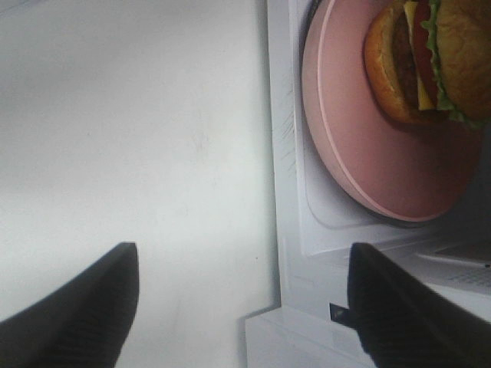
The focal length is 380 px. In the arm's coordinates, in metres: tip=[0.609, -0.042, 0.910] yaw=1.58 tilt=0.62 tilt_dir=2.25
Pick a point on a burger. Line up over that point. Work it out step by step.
Burger: at (449, 61)
Where the gripper would land: (123, 216)
Offset right in the image ≈ 0.184 m
Offset up in the image ≈ 0.104 m
Image right, in the arm's axes = (cos(yaw), sin(yaw)) = (cos(1.58), sin(1.58)) = (-0.009, 1.000)
Image up, in the arm's axes = (-sin(yaw), cos(yaw)) = (-1.000, -0.009)
Move = offset right · image right + offset up · image up = 0.184 · (-0.009, 1.000) + 0.104 · (-1.000, -0.009) = (-0.106, 0.183) m
Target = tip + move = (0.609, -0.042) + (-0.106, 0.183) = (0.503, 0.141) m
Distance to move = √((-0.106)² + 0.183²) = 0.211 m
Lined up before moving (within 0.02 m)? 0.211 ≥ 0.02, so no
